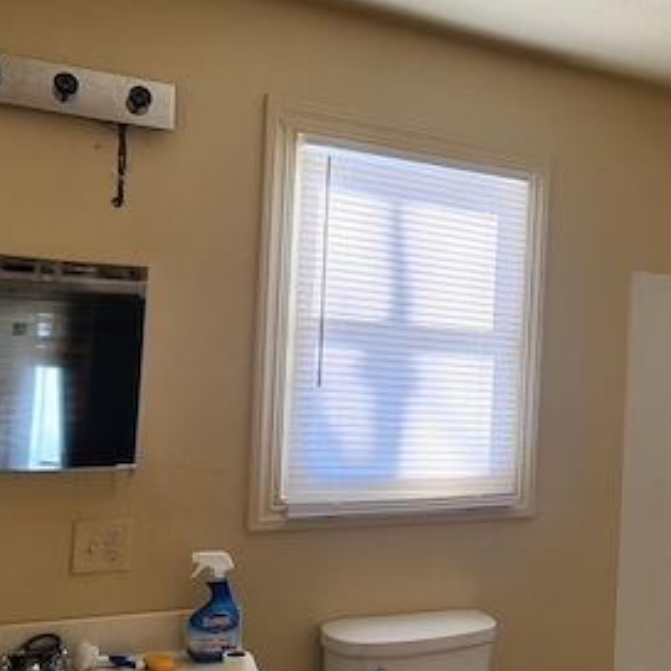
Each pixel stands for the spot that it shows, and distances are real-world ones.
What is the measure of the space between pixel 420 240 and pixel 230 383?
0.64 metres

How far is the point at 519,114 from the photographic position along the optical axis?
2459 mm

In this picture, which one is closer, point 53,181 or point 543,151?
point 53,181

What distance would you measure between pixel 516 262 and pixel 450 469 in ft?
2.07

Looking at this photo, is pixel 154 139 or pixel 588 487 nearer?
pixel 154 139

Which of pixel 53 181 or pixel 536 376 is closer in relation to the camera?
pixel 53 181

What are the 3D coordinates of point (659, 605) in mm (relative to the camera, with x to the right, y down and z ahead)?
(1048, 875, 2596)

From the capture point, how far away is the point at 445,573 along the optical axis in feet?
7.68

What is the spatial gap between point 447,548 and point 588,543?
19.2 inches

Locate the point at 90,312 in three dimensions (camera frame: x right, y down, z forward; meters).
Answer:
(-0.52, -0.05, 2.00)

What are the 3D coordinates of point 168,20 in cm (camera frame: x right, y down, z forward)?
(-37, -73, 214)

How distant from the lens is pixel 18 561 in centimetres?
200

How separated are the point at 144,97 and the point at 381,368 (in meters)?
0.87

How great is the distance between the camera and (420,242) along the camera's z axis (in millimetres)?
2354

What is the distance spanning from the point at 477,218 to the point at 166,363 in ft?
3.07

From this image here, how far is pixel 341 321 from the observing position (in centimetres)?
227

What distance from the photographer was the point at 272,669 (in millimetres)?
2179

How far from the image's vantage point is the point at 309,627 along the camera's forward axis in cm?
221

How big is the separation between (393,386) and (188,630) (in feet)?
2.58

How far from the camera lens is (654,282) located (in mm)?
2603

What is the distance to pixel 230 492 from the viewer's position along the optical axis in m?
2.15
